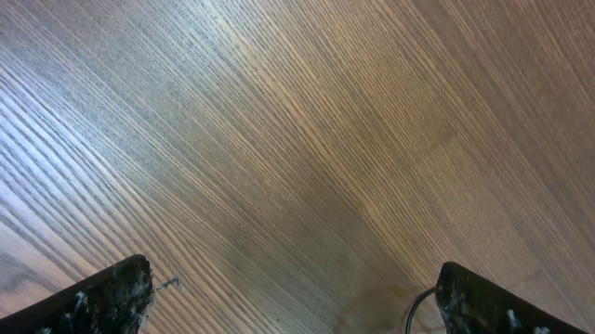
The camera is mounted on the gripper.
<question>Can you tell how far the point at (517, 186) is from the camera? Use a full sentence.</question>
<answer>The camera is separated from the point at (517, 186) by 25.8 centimeters.</answer>
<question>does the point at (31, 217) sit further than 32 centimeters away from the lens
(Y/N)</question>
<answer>N</answer>
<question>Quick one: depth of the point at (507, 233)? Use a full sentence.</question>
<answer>Seen from the camera, the point at (507, 233) lies at a depth of 26.8 centimeters.</answer>
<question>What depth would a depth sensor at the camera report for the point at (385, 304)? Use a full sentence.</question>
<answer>The point at (385, 304) sits 27.4 centimeters from the camera.</answer>
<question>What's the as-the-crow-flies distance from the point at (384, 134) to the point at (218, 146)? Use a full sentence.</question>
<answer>Between the point at (384, 134) and the point at (218, 146), the distance is 12.8 centimeters.</answer>
